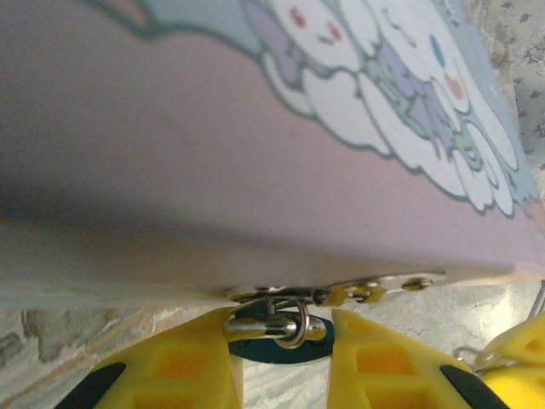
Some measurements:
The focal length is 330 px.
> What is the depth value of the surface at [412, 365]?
6.8 centimeters
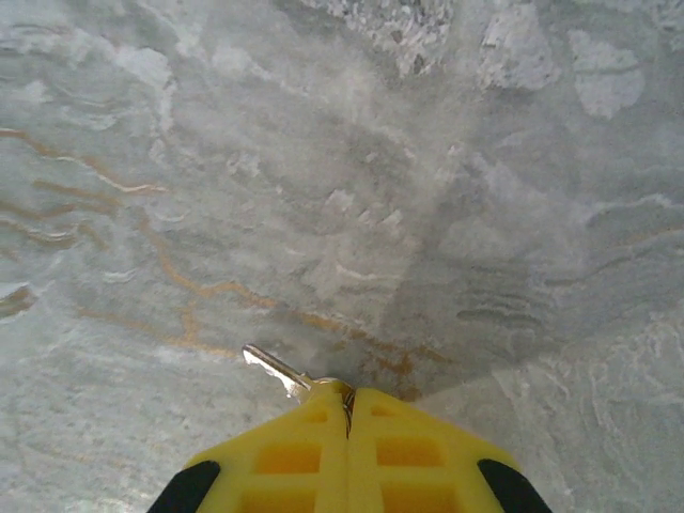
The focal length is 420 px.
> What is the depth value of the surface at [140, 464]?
11.1 centimeters
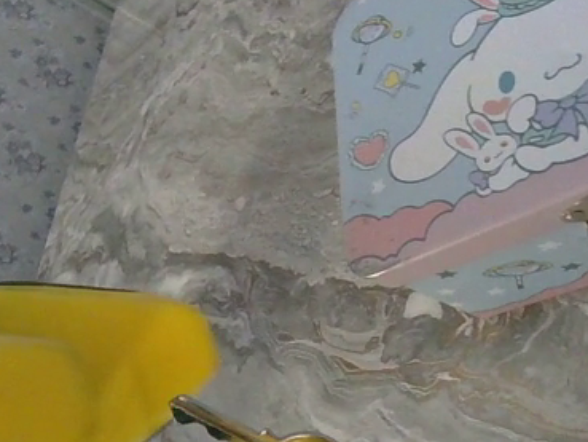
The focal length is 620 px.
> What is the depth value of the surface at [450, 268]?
20.6 centimeters
